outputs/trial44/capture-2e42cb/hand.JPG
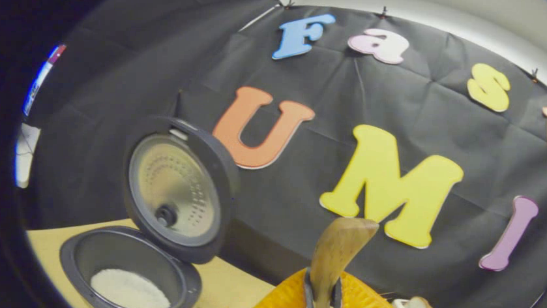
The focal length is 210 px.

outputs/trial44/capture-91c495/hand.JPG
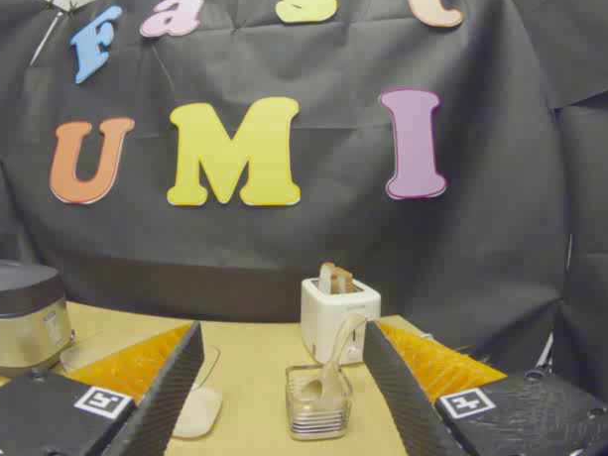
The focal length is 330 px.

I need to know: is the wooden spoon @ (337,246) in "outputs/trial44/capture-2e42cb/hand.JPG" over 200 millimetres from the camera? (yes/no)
No
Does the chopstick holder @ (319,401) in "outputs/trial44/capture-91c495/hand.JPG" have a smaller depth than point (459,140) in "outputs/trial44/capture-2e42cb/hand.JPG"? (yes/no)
Yes
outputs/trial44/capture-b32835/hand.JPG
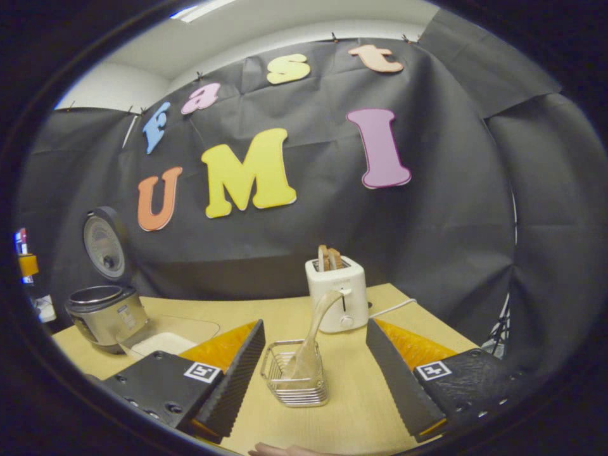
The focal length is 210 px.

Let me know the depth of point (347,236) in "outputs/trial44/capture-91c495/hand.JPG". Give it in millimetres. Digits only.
782
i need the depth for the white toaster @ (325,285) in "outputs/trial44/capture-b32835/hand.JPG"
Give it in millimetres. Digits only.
403
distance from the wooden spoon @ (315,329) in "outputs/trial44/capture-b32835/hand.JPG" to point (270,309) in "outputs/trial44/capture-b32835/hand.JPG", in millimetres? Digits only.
400
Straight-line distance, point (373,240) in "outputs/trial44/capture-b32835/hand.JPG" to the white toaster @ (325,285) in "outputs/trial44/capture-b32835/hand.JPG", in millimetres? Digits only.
292
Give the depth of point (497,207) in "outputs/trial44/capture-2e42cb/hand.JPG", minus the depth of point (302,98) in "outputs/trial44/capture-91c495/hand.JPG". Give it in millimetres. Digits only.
-441
